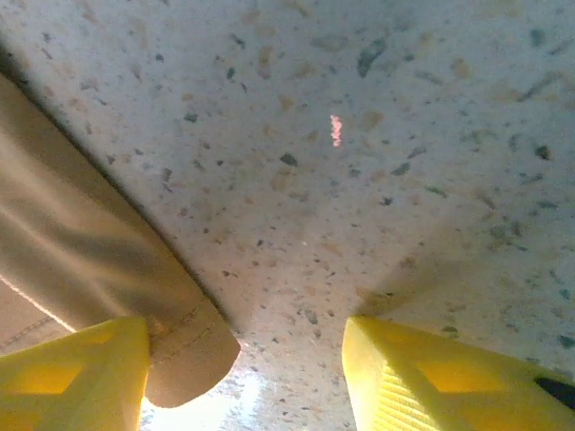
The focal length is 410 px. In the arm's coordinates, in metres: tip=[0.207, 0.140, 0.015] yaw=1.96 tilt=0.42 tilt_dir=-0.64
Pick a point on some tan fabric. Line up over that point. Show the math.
Tan fabric: at (25, 252)
Going straight down, the gripper lands at: (256, 308)
Gap right in the image ≈ -0.056 m
Gap up in the image ≈ 0.010 m
Image right, in the arm's axes = (cos(yaw), sin(yaw)) = (cos(1.96), sin(1.96)) = (-0.379, 0.925)
Image up, in the arm's axes = (-sin(yaw), cos(yaw)) = (-0.925, -0.379)
Move = gap right * image right + gap up * image up = -0.056 * (-0.379, 0.925) + 0.010 * (-0.925, -0.379) = (0.012, -0.056) m
New position = tip + move = (0.207, 0.140) + (0.012, -0.056) = (0.219, 0.084) m
Distance to move = sqrt(0.012^2 + (-0.056)^2) = 0.057 m
Lined up before moving (within 0.02 m)? 0.057 >= 0.02, so no
